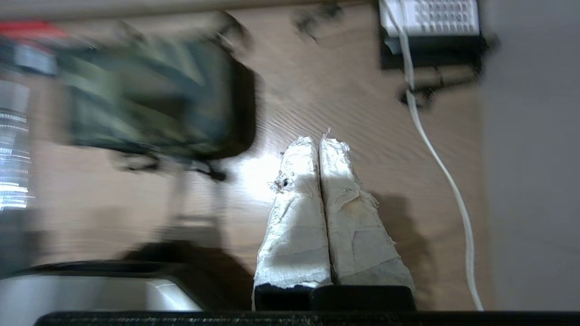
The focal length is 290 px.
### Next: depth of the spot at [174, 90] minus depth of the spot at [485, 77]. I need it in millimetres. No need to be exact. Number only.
-93

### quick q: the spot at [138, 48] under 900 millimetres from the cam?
yes

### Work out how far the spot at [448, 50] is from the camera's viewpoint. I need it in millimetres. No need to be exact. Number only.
609

